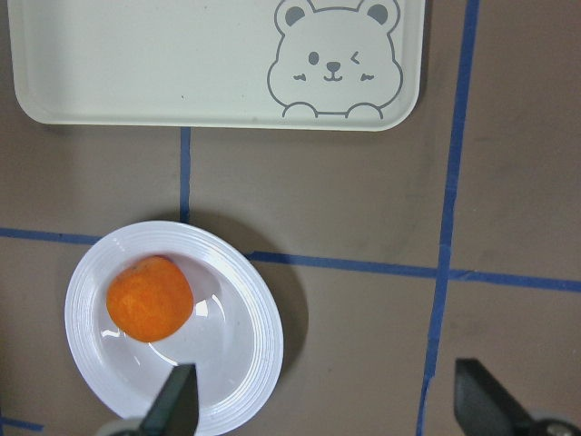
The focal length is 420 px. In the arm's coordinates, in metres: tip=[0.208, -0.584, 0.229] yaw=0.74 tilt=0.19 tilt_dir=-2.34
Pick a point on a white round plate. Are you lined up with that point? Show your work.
White round plate: at (231, 336)
Where the gripper would land: (353, 249)
Offset right in the image ≈ -0.120 m
Offset up in the image ≈ -0.090 m
Image right, in the arm's axes = (cos(yaw), sin(yaw)) = (cos(0.74), sin(0.74)) = (0.738, 0.674)
Image up, in the arm's axes = (-sin(yaw), cos(yaw)) = (-0.674, 0.738)
Move = offset right · image right + offset up · image up = -0.120 · (0.738, 0.674) + (-0.090) · (-0.674, 0.738) = (-0.028, -0.147) m
New position = tip + move = (0.208, -0.584) + (-0.028, -0.147) = (0.180, -0.731) m
Length of the move = √((-0.028)² + (-0.147)²) = 0.150 m
Lined up (within 0.02 m)? 0.150 ≥ 0.02, so no
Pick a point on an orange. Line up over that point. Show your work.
Orange: at (150, 297)
Where the gripper would land: (353, 249)
Offset right in the image ≈ -0.168 m
Offset up in the image ≈ -0.032 m
Image right, in the arm's axes = (cos(yaw), sin(yaw)) = (cos(0.74), sin(0.74)) = (0.738, 0.674)
Image up, in the arm's axes = (-sin(yaw), cos(yaw)) = (-0.674, 0.738)
Move = offset right · image right + offset up · image up = -0.168 · (0.738, 0.674) + (-0.032) · (-0.674, 0.738) = (-0.102, -0.137) m
New position = tip + move = (0.208, -0.584) + (-0.102, -0.137) = (0.106, -0.721) m
Length of the move = √((-0.102)² + (-0.137)²) = 0.171 m
Lined up before the move (within 0.02 m)? 0.171 ≥ 0.02, so no
